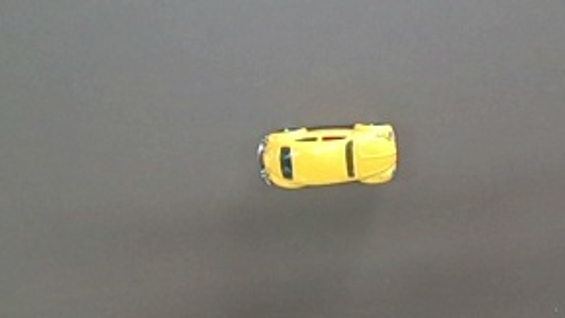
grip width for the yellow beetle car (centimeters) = 4
